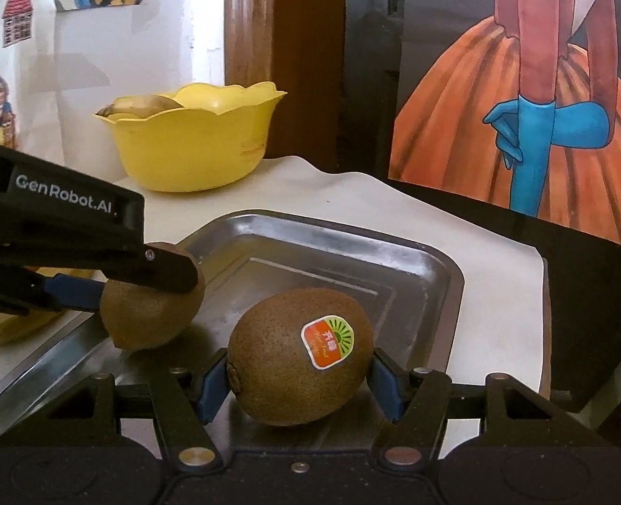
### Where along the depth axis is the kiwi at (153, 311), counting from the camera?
15.7cm

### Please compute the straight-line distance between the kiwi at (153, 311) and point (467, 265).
23.7cm

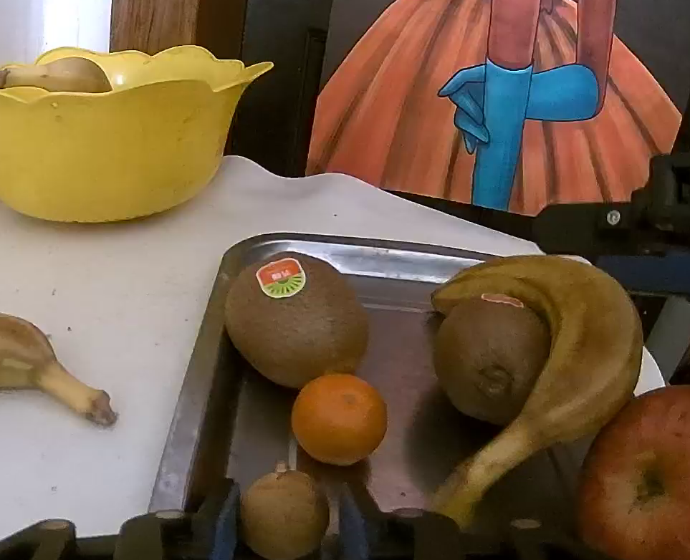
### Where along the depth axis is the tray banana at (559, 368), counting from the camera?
16.2cm

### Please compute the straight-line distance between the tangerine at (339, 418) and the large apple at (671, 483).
11.1cm

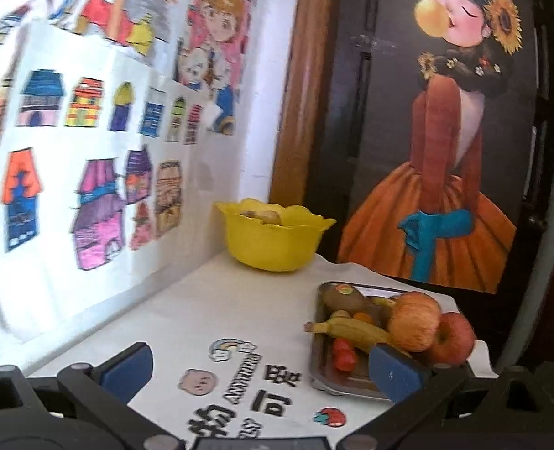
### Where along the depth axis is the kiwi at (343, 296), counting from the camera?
45.7cm

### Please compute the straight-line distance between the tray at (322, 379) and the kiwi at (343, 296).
17.0cm

